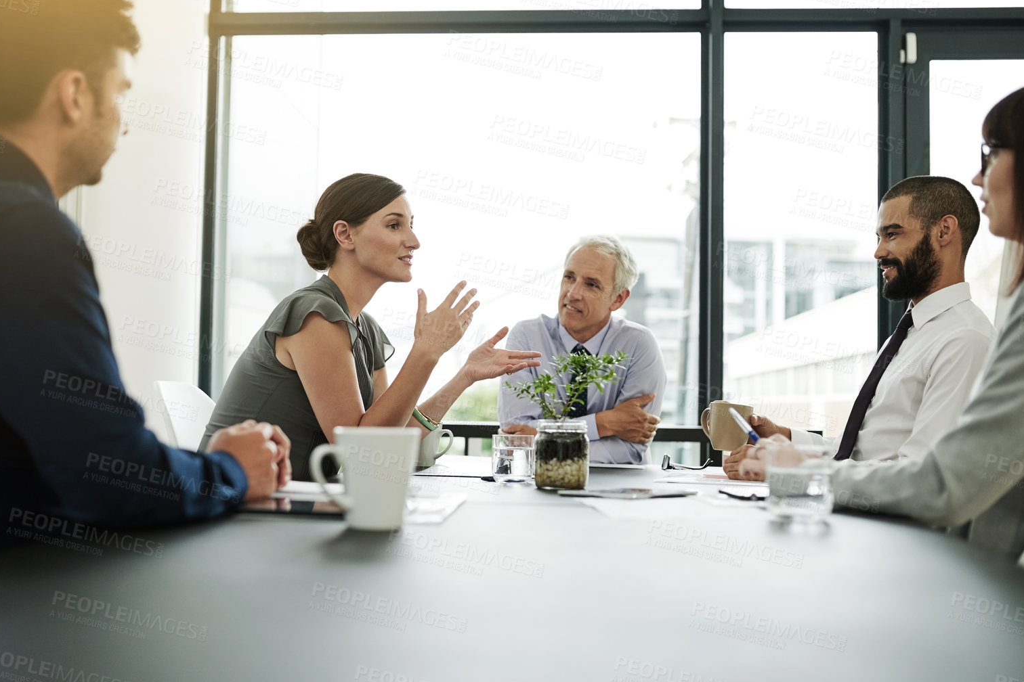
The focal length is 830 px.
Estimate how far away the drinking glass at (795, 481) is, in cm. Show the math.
Edges: (788, 441), (788, 523)
Physical span ≈ 11.5 cm
Apparent span = 523 − 441 = 82 px
Distance = focal length × physical span / apparent span = 830 × 11.5 / 82 = 116.4 cm
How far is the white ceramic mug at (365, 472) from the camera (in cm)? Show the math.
Edges: (310, 464), (415, 464)
Physical span ≈ 12.4 cm
Apparent span = 415 − 310 = 105 px
Distance = focal length × physical span / apparent span = 830 × 12.4 / 105 = 98.0 cm
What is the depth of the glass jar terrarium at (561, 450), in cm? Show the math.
Edges: (561, 421), (561, 489)
Physical span ≈ 12.5 cm
Apparent span = 489 − 421 = 68 px
Distance = focal length × physical span / apparent span = 830 × 12.5 / 68 = 152.6 cm
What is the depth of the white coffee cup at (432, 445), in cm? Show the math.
Edges: (416, 469), (452, 433)
Physical span ≈ 12.3 cm
Apparent span = √((452 − 416)² + (469 − 433)²) = 51 px
Distance = focal length × physical span / apparent span = 830 × 12.3 / 51 = 200.2 cm
